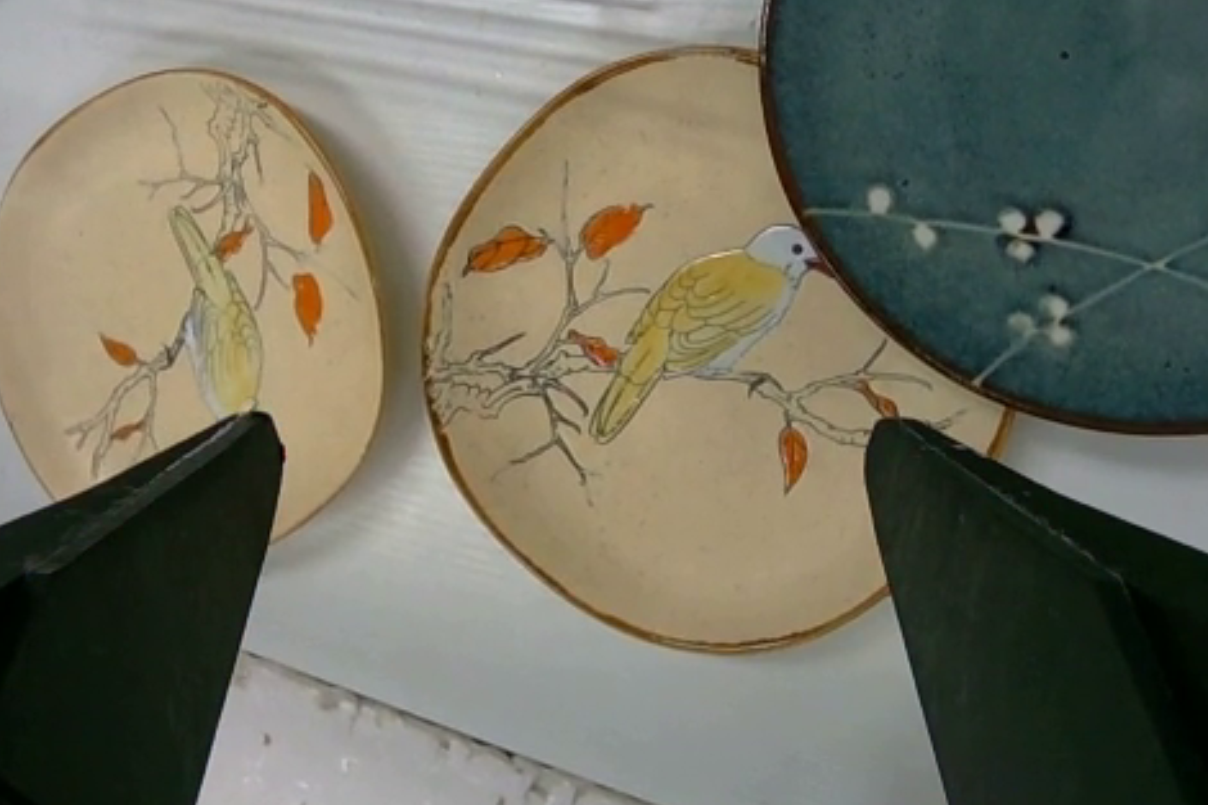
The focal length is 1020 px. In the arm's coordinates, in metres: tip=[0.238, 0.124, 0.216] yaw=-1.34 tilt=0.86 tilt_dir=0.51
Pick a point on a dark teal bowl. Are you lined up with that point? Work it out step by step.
Dark teal bowl: pixel (1091, 68)
Where the gripper would land if lowered vertically: (765, 331)
Offset right in the image ≈ 0.097 m
Offset up in the image ≈ 0.081 m
Image right, in the arm's axes = (cos(yaw), sin(yaw)) = (cos(-1.34), sin(-1.34)) = (0.229, -0.973)
Image up, in the arm's axes = (-sin(yaw), cos(yaw)) = (0.973, 0.229)
Move = offset right × image right + offset up × image up = 0.097 × (0.229, -0.973) + 0.081 × (0.973, 0.229) = (0.101, -0.076) m
New position = tip + move = (0.238, 0.124) + (0.101, -0.076) = (0.339, 0.048) m
Distance to move = √(0.101² + (-0.076)²) = 0.126 m
Lined up (within 0.02 m)? 0.126 ≥ 0.02, so no
